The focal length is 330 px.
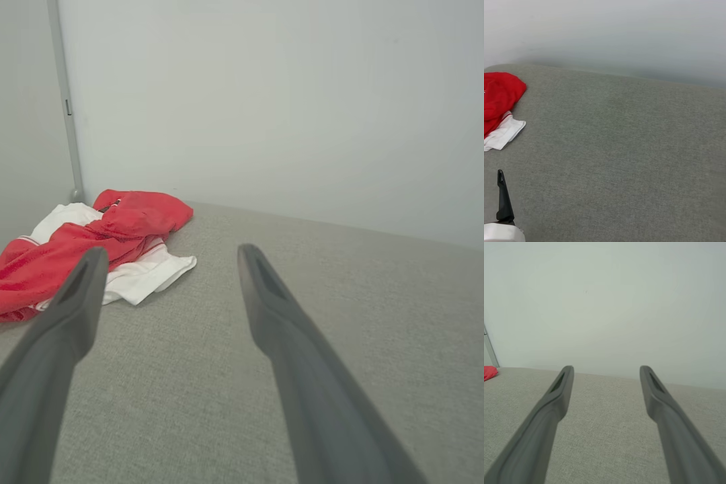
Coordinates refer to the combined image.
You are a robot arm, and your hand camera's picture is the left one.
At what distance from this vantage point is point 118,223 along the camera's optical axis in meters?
0.329

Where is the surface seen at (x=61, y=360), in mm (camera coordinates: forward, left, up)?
(66, 39, -26)

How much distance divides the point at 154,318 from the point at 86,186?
0.679m

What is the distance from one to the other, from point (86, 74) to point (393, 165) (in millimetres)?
672

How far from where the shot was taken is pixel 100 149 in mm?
771

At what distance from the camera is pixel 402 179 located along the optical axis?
2.150 ft

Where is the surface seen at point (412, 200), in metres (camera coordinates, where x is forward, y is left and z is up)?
(0.668, -0.318, 0.080)

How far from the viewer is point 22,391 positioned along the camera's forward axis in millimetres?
55

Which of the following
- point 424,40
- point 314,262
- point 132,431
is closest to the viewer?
point 132,431

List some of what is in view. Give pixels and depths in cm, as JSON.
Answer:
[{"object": "garment", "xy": [55, 258], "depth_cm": 28.2}]

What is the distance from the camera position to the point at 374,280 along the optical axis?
0.374m

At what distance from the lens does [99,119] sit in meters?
0.735

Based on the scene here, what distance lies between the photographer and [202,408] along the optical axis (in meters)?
0.226

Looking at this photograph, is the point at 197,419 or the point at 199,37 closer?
the point at 197,419

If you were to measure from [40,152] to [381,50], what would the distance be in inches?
27.36

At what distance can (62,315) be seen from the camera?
71 millimetres

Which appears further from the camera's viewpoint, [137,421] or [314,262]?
[314,262]

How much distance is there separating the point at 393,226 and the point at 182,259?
0.499 metres
